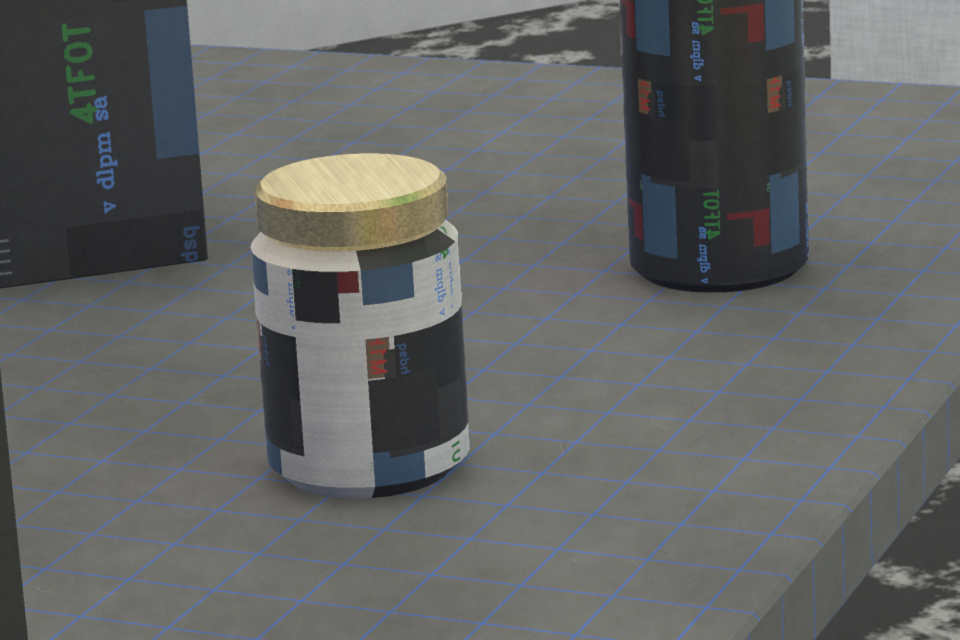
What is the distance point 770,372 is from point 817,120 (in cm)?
32.1

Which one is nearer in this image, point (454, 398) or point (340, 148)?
point (454, 398)

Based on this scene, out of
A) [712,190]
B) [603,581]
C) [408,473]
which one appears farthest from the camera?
[712,190]

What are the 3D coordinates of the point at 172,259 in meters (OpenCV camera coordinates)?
(-0.117, -0.023, 1.308)

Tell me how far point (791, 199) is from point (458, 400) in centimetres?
21.8

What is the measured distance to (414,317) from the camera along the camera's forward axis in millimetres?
1047

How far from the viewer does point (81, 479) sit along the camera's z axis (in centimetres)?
109.5

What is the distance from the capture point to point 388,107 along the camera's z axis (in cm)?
151.6

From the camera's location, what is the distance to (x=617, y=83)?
5.034ft

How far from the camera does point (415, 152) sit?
4.734 feet

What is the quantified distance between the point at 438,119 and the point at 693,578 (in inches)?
20.94

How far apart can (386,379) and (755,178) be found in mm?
229

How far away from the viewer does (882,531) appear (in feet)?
3.515

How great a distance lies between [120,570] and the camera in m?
1.020

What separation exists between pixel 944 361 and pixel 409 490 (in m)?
0.204

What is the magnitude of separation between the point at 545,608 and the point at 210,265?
366 mm

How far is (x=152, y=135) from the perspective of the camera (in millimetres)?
1291

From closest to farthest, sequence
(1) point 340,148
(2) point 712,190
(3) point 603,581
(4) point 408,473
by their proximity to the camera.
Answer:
(3) point 603,581
(4) point 408,473
(2) point 712,190
(1) point 340,148

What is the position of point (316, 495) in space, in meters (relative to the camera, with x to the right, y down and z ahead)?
(-0.051, 0.055, 1.070)

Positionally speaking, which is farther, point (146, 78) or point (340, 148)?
point (340, 148)

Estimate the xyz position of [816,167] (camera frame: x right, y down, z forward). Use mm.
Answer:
(136, -62, 1390)

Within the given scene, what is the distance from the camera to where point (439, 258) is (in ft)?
3.443
